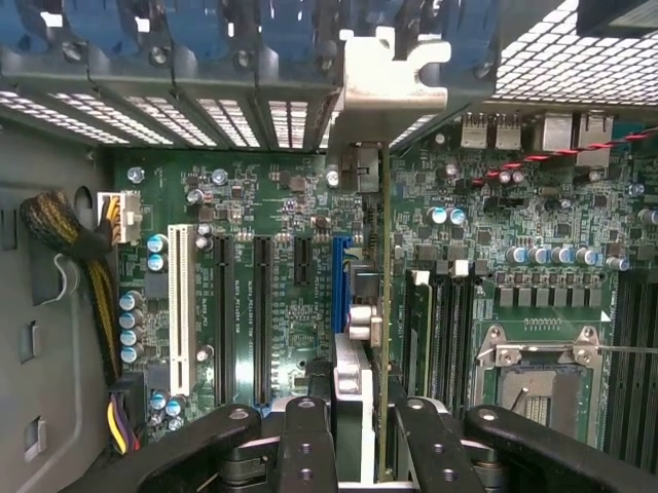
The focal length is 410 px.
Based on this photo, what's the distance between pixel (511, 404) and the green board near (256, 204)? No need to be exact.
around 18 centimetres
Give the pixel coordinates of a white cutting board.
not in view
